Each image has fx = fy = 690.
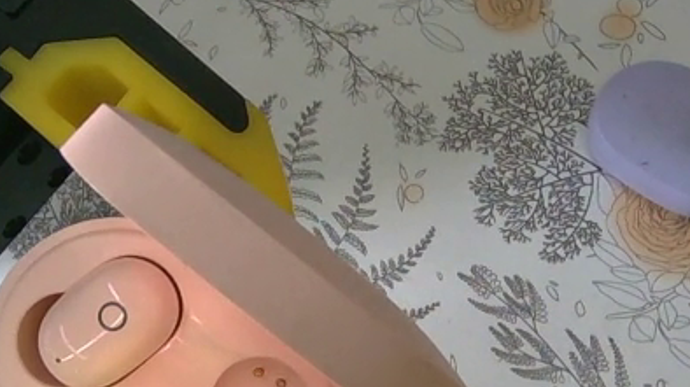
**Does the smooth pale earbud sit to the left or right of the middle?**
Left

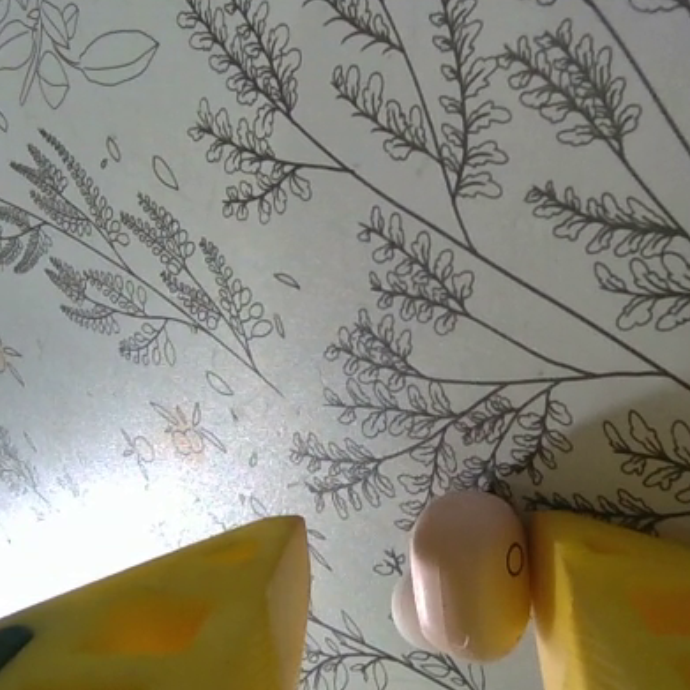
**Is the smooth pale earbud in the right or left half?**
Right

